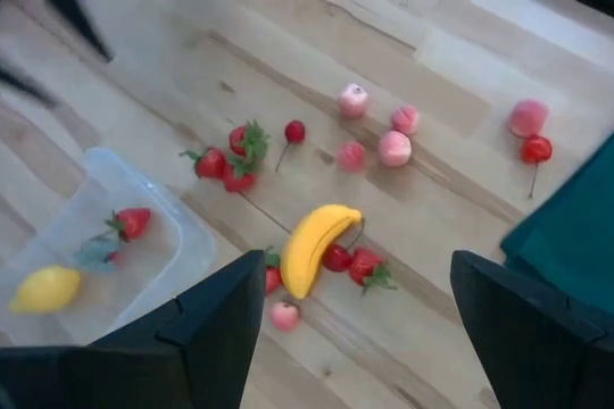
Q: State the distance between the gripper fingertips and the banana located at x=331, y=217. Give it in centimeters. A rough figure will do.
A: 23 cm
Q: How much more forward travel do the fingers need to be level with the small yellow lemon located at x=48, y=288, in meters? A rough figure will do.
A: 0.21 m
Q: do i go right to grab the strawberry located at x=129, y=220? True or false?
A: false
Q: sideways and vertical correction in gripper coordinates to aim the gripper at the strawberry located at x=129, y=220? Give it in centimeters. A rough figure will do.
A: 22 cm to the left and 9 cm down
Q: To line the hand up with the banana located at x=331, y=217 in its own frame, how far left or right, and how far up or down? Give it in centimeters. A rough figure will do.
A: 1 cm to the left and 7 cm down
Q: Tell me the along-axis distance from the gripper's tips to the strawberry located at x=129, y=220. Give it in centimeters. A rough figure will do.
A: 25 cm
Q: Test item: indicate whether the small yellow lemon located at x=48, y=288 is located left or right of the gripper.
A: left
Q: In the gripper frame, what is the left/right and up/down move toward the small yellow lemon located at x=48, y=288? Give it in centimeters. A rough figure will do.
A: 29 cm to the left and 15 cm down
